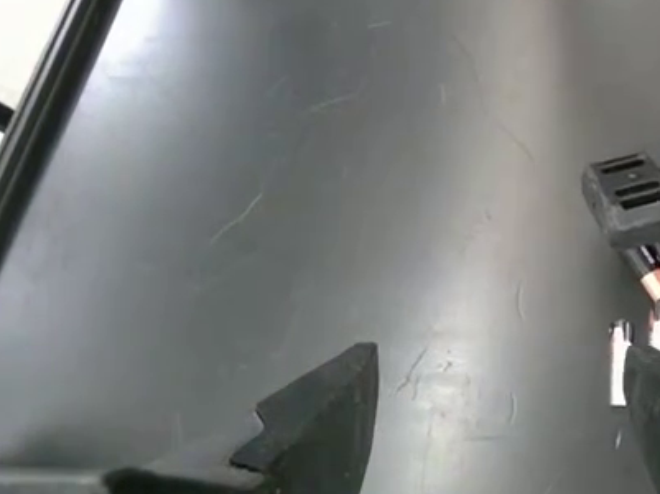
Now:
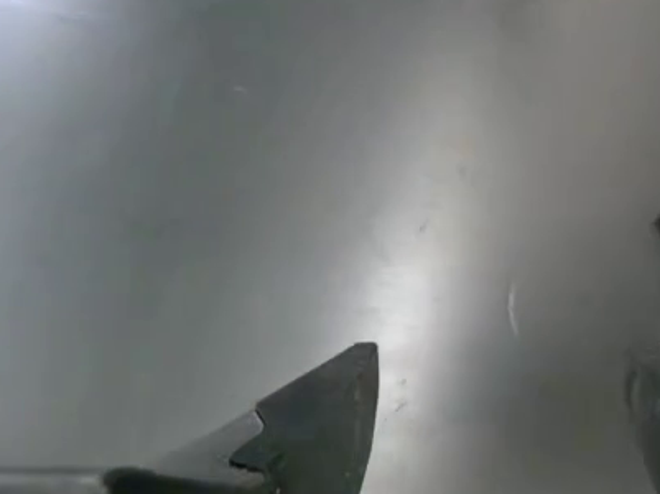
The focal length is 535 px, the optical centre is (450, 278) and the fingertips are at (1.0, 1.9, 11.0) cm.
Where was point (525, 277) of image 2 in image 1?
[528, 279]
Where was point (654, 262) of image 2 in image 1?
[611, 269]
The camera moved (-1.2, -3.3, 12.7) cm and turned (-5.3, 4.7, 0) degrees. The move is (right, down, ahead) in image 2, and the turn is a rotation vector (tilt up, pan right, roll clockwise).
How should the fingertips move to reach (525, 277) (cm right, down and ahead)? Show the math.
In image 1: (528, 279)
Lens distortion: small
Without the rotation = (528, 279) rotated by (5.3, -4.7, 0) degrees = (484, 230)
Disparity in y = 230 - 277 = -47 px
Pixels from centre = 230 - 278 = -48 px
Depth = (focal length × move down - pixels from centre × move ahead) / disparity = (535 × (-3.3) - (-48) × 12.7) / (-47) = (-1765.5 - (-609.6)) / (-47) = -1155.9 / (-47) = 24.6 cm
Right of the camera = (x - centre x) × depth / focal length = (525 - 450) × 24.6 / 535 = 3.4 cm
Down from the camera = (y - centre y) × depth / focal length = (277 - 278) × 24.6 / 535 = 0.0 cm
Offset = (right, down, depth) - fingertips = (3.4, 0.0, 24.6) - (1.0, 1.9, 11.0) = (2.4, -1.9, 13.6) cm
Is that point where the fingertips would close? no
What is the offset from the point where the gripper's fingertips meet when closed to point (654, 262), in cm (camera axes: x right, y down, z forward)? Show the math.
In image 1: (611, 269)
Lens distortion: small
Without the rotation = (611, 269) rotated by (5.3, -4.7, 0) degrees = (565, 220)
Disparity in x = 565 - 654 = -89 px
Pixels from centre = 565 - 450 = 115 px
Depth = (focal length × move right - pixels from centre × move ahead) / disparity = (535 × (-1.2) - 115 × 12.7) / (-89) = (-642 - 1460.5) / (-89) = -2102.5 / (-89) = 23.6 cm
Right of the camera = (x - centre x) × depth / focal length = (654 - 450) × 23.6 / 535 = 9.0 cm
Down from the camera = (y - centre y) × depth / focal length = (262 - 278) × 23.6 / 535 = -0.7 cm
Offset = (right, down, depth) - fingertips = (9.0, -0.7, 23.6) - (1.0, 1.9, 11.0) = (8.0, -2.6, 12.6) cm
Is that point where the fingertips would close? no
